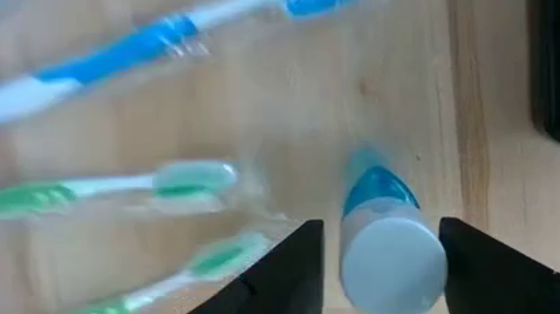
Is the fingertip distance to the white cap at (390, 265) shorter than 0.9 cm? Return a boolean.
False
